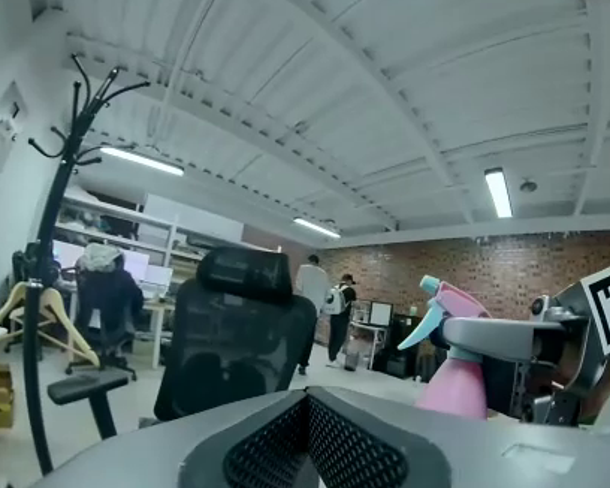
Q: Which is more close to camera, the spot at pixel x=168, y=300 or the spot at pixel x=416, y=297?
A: the spot at pixel x=168, y=300
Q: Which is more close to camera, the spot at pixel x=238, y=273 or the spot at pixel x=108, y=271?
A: the spot at pixel x=238, y=273
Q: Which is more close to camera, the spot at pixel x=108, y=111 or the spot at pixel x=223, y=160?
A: the spot at pixel x=108, y=111
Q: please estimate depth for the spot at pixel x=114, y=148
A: 2.05 m
